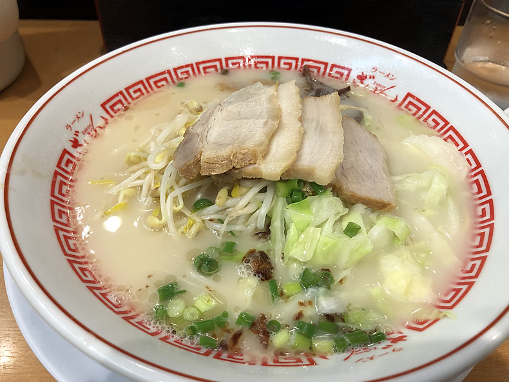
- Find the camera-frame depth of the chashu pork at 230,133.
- ~22.4 cm
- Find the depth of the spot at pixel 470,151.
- ~25.2 cm
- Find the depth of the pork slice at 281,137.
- ~22.2 cm
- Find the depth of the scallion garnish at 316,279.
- ~20.8 cm
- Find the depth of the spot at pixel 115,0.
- ~31.0 cm
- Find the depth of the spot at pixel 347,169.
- ~23.0 cm
